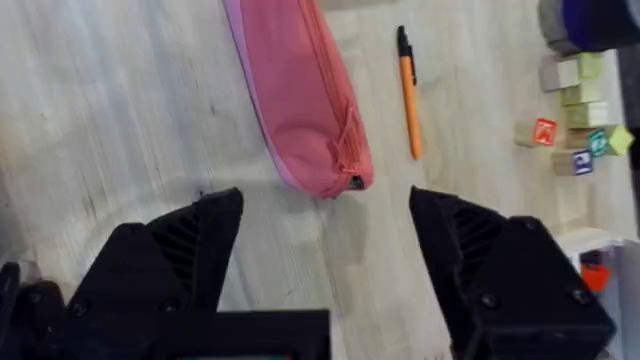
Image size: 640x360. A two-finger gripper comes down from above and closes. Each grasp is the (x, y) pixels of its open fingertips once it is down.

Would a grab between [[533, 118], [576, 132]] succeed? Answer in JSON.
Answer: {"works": false, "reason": "finger_hits_object"}

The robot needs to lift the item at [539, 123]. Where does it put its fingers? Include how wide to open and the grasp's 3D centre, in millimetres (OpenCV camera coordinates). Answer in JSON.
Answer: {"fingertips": [[527, 164], [531, 102]], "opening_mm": 76, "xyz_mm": [251, -50, 448]}

